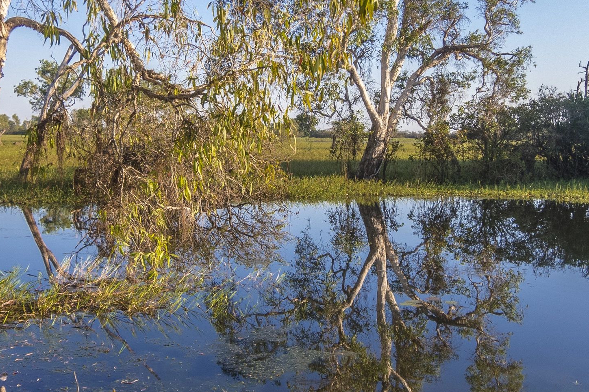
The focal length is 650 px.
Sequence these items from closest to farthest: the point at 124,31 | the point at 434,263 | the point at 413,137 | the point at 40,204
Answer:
the point at 124,31 < the point at 434,263 < the point at 40,204 < the point at 413,137

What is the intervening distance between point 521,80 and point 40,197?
1429cm

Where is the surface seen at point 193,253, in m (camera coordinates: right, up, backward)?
(-1.62, -0.91, -10.43)

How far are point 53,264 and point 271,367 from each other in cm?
468

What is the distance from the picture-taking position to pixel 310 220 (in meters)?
14.4

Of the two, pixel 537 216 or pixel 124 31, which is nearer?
pixel 124 31

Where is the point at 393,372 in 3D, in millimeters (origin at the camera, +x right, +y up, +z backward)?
(845, -1506, -5548)

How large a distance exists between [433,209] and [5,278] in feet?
37.5

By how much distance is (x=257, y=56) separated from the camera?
5456 millimetres

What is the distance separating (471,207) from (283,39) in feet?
41.1

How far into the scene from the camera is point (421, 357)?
5.97 meters

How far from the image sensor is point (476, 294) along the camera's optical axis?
27.4 ft

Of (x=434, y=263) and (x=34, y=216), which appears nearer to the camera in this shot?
(x=434, y=263)

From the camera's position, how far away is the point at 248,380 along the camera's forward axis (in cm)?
539

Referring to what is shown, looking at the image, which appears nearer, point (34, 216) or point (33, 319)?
point (33, 319)

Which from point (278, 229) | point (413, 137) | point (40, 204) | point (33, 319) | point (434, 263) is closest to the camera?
point (33, 319)

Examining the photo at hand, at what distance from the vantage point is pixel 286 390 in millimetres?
5144

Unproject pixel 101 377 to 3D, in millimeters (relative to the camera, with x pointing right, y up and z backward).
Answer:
(-1571, -1484, -5317)

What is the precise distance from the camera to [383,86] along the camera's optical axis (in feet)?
64.9

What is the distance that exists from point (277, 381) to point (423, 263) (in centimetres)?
524

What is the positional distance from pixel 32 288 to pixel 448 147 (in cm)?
1555

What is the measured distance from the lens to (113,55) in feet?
17.6

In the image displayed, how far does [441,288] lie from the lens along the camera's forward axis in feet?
28.1
